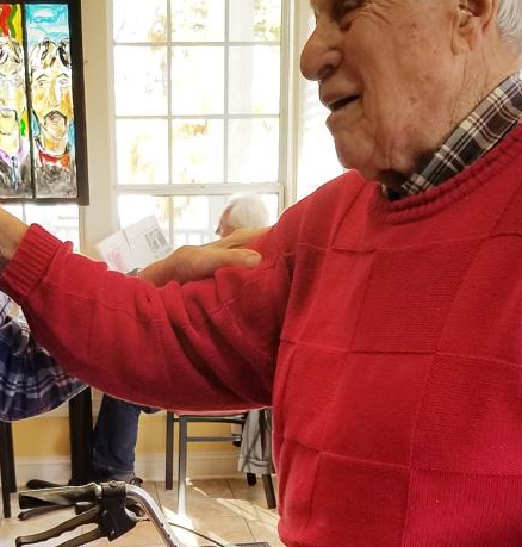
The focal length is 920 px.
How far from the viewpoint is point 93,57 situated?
470cm

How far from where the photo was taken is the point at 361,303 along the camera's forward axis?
110 cm

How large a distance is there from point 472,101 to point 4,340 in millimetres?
728

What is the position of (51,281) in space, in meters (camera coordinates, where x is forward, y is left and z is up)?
(1.29, 0.30, -0.01)

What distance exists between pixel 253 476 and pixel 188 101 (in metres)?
2.01

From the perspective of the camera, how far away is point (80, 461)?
182 inches

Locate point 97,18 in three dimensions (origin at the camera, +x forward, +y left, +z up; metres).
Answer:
(4.68, 0.82, 1.25)

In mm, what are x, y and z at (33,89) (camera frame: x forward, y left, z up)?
(4660, 1139, 912)

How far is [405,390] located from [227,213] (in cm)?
350

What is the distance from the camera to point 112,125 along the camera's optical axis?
4.78m

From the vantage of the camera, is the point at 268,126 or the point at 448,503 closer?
the point at 448,503

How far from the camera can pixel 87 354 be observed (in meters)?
1.30

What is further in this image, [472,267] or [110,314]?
[110,314]

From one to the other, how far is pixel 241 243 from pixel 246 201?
310cm

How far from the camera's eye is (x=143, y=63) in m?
4.85

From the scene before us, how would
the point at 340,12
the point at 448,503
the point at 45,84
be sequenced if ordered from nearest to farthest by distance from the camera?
the point at 448,503, the point at 340,12, the point at 45,84

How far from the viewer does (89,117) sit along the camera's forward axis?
186 inches

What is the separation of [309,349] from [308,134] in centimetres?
365

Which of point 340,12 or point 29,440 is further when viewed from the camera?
point 29,440

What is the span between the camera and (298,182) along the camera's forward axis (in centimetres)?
491

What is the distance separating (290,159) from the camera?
16.3 feet

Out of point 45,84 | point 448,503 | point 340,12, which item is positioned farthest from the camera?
point 45,84

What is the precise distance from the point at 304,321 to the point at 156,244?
142 inches
